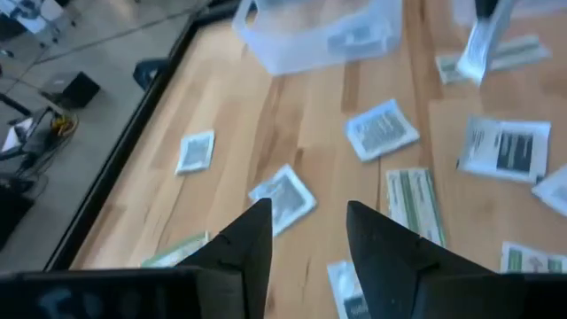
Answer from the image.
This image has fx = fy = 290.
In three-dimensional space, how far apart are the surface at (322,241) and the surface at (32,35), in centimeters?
571.1 cm
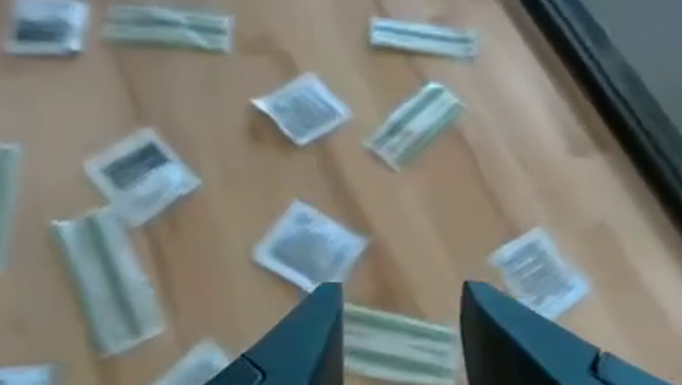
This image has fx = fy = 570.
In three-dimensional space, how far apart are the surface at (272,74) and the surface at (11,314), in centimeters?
23.1 cm
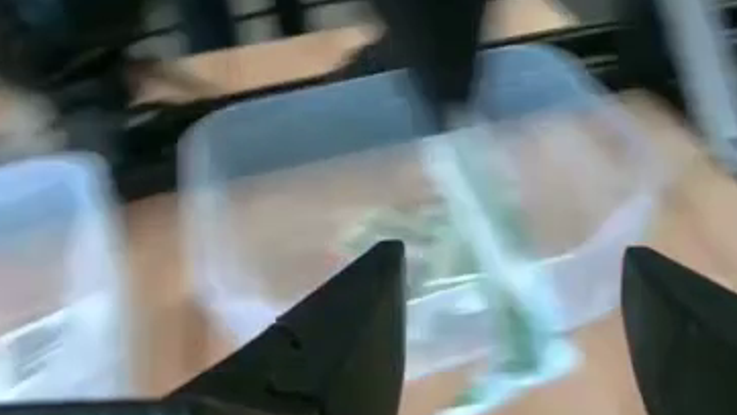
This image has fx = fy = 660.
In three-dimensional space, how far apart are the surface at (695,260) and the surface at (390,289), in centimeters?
28.9 cm
